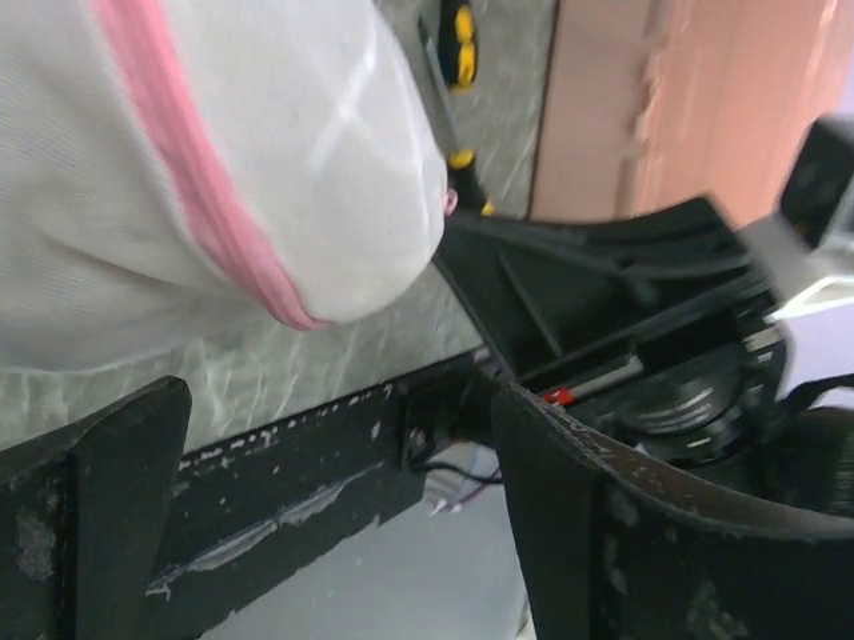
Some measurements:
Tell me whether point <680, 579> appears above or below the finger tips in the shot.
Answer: below
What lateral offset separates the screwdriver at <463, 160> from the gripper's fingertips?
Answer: 7.9 centimetres to the right
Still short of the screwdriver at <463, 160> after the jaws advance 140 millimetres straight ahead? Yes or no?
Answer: yes
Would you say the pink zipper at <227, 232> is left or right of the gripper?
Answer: left
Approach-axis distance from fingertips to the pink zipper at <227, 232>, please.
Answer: 0.6 centimetres
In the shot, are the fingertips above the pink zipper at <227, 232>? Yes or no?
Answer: no
